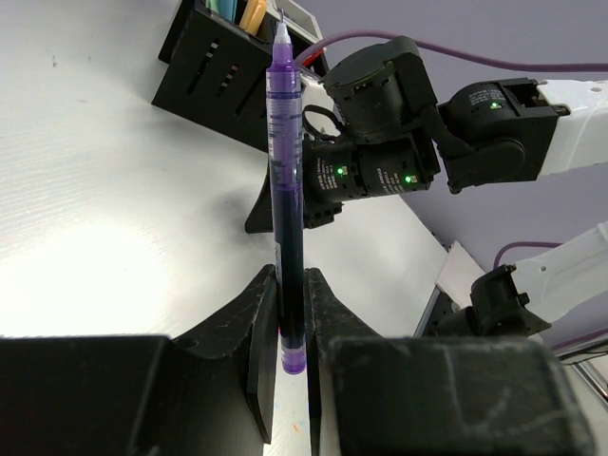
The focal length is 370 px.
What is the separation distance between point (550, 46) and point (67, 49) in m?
0.677

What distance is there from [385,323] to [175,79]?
392mm

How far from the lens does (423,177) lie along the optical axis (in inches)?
12.09

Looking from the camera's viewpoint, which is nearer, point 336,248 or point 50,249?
point 50,249

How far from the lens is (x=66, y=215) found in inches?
12.00

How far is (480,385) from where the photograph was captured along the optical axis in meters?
0.032

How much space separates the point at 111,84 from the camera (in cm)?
41.7

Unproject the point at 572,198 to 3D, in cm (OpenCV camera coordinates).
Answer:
(46.8, -6.2, 64.8)

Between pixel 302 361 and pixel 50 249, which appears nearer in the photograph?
pixel 302 361

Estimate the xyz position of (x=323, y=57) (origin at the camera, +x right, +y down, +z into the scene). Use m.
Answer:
(0.023, -0.241, 0.506)

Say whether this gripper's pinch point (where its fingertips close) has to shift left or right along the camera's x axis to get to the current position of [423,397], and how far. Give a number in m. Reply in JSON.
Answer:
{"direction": "right", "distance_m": 0.016}

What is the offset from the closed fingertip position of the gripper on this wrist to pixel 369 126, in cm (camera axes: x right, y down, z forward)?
(5.3, -9.7, 13.1)

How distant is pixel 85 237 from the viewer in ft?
0.997

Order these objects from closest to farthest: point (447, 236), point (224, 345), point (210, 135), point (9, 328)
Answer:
point (224, 345) → point (9, 328) → point (210, 135) → point (447, 236)

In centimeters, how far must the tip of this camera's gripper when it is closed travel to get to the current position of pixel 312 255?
32.0

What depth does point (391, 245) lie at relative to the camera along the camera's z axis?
0.606 meters

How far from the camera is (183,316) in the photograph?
320 millimetres

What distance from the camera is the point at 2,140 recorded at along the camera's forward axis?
306 millimetres

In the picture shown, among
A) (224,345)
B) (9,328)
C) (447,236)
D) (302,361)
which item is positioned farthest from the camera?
(447,236)

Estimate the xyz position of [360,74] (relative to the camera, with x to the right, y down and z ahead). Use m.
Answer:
(0.038, -0.111, 0.259)

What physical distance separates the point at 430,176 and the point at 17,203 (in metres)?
0.333

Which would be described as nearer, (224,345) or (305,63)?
(224,345)

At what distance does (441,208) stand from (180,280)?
591 mm

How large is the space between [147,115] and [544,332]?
31.46 inches

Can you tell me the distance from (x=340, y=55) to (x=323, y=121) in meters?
0.447

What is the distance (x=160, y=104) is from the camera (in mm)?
442

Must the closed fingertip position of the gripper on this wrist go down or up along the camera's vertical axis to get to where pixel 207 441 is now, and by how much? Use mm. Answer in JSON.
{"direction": "down", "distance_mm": 17}
